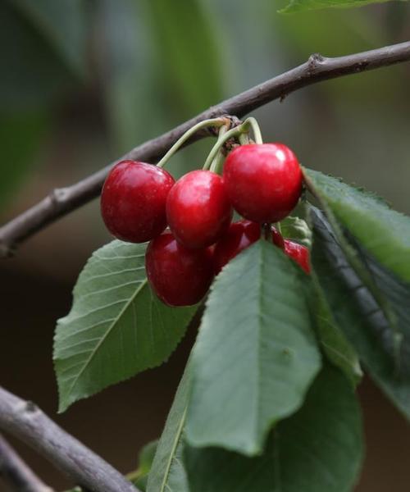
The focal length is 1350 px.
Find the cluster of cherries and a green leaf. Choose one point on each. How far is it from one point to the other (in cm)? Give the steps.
Cluster of cherries: pixel (202, 216), depth ≈ 37.7 cm
Green leaf: pixel (252, 351), depth ≈ 34.4 cm
Offset across the image ≈ 3.7 cm
Depth offset = 37.7 − 34.4 = 3.3 cm
Straight-line distance = √(offset across the image² + depth offset²) = √(3.7² + 3.3²) = 5.0 cm
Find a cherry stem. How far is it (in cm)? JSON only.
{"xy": [189, 134], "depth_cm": 41.6}
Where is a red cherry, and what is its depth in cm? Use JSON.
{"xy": [135, 201], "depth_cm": 39.9}
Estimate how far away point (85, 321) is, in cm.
46.8
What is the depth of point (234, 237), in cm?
38.5
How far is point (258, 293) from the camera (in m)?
0.355
